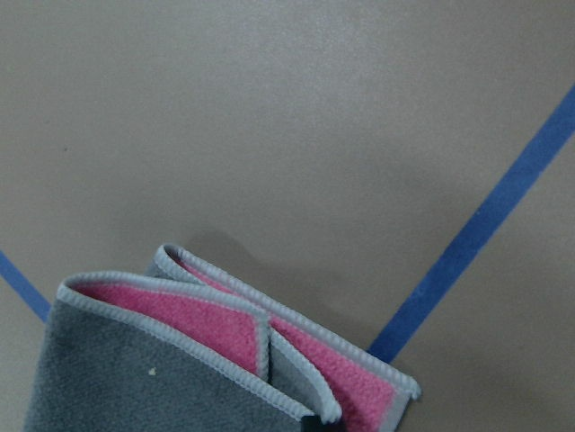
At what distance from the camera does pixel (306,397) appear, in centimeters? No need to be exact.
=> about 16 centimeters
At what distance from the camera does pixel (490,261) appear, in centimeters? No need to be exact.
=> about 16 centimeters
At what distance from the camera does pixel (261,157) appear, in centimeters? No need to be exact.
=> about 20 centimeters
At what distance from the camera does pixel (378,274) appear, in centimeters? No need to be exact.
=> about 18 centimeters
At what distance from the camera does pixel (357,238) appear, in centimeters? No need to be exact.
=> about 18 centimeters
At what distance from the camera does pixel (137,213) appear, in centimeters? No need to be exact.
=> about 21 centimeters
